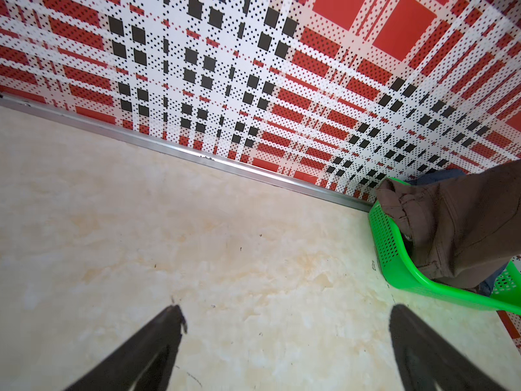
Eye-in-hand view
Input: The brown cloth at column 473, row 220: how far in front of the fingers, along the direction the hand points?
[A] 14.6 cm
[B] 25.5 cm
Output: B
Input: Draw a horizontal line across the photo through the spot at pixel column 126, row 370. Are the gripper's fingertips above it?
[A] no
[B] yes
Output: B
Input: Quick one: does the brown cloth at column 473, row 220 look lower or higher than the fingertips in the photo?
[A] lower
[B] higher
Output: B
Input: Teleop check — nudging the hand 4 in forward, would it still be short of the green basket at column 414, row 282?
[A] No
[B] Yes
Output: B
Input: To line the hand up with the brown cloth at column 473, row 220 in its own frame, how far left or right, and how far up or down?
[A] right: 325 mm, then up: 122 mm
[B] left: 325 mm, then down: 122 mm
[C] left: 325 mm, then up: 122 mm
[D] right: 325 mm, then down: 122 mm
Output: D
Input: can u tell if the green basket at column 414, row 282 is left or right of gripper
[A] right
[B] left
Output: A
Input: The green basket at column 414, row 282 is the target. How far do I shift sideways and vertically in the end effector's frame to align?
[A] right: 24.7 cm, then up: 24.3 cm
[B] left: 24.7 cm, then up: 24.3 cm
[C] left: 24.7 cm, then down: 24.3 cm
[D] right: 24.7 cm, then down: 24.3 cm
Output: D
